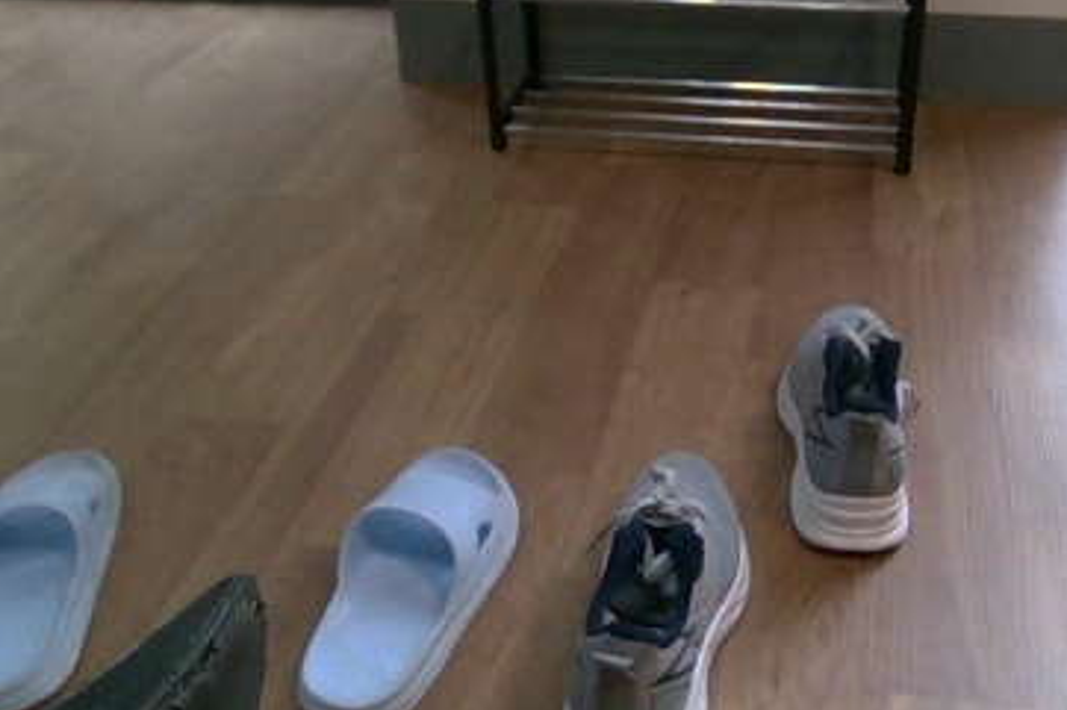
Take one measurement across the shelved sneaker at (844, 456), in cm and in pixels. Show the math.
Physical size ≈ 17.8 cm
Opposite edges: (844, 307), (844, 549)
Size in pixels = 549 − 307 = 242 px
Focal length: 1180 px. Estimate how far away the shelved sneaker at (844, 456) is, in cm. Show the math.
Depth = focal length × physical size ÷ size in pixels = 1180 × 17.8 ÷ 242 = 86.8 cm
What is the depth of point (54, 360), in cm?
108.3
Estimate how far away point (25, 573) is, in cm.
82.7
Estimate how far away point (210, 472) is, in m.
0.940
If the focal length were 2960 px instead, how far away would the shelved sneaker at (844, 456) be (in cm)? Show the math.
Depth = focal length × physical size ÷ size in pixels = 2960 × 17.8 ÷ 242 = 217.7 cm
